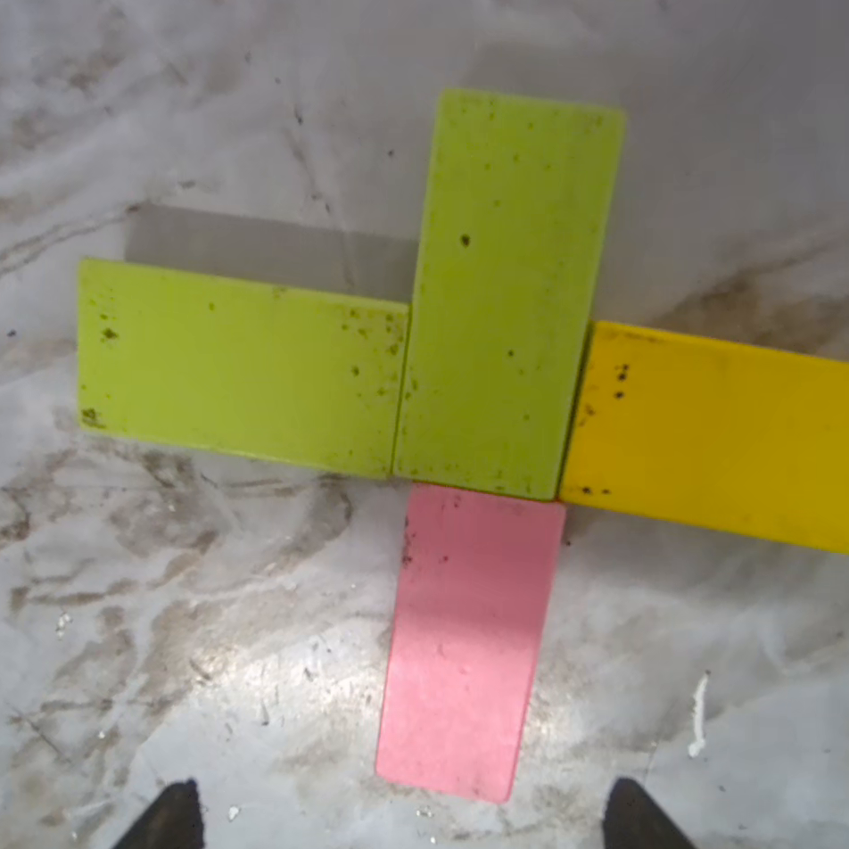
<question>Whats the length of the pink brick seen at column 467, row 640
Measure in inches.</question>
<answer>Probably 2.3 inches.</answer>
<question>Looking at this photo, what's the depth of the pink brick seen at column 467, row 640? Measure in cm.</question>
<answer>About 11.5 centimetres from the camera.</answer>
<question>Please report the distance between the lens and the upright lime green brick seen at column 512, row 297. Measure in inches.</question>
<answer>It's roughly 3.9 inches from the lens.</answer>
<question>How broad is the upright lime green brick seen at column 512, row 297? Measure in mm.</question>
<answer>I'd put it at 30 millimetres.</answer>
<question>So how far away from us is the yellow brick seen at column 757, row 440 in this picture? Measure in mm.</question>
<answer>I'd say 102 millimetres.</answer>
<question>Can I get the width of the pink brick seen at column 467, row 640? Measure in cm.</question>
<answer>Close to 2.8 centimetres.</answer>
